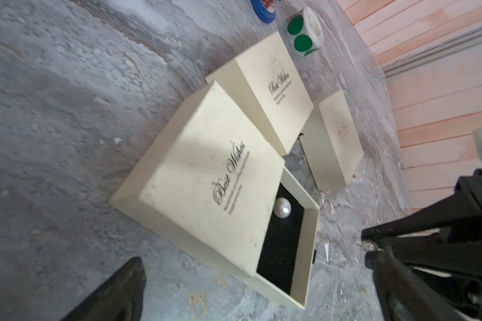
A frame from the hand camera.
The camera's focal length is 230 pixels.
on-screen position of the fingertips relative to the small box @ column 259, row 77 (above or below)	below
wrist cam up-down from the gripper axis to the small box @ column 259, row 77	up by 1.6 inches
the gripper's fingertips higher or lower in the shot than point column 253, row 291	higher
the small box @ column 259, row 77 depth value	7.0 inches
